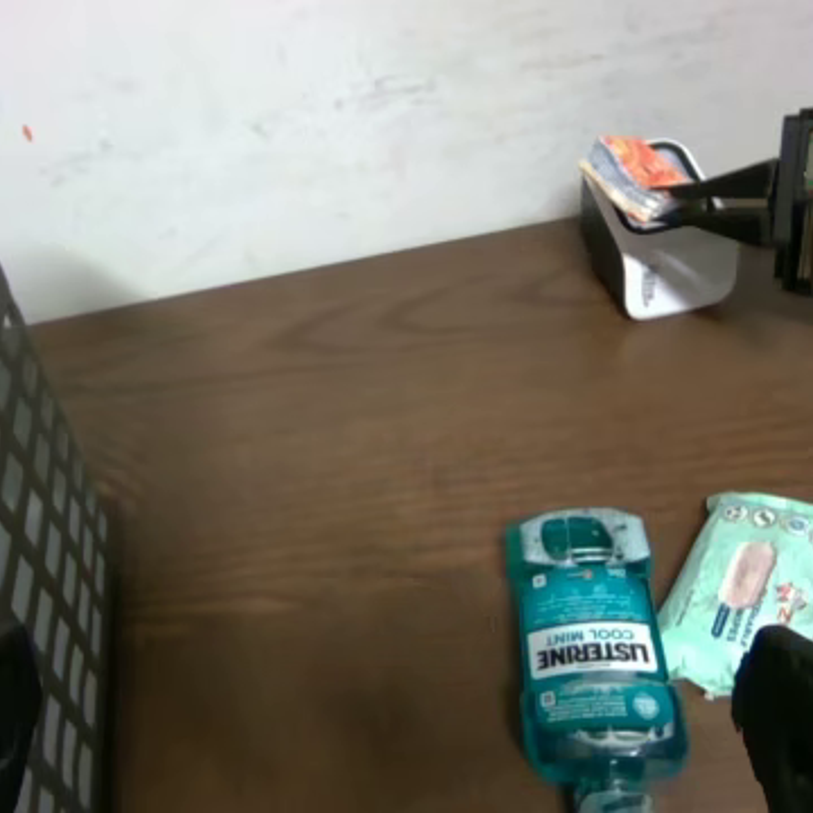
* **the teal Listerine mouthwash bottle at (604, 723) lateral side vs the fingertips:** right
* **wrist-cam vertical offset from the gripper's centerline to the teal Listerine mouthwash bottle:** 19.0 cm down
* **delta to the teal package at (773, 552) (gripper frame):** 20.0 cm to the right, 15.7 cm down, 23.0 cm forward
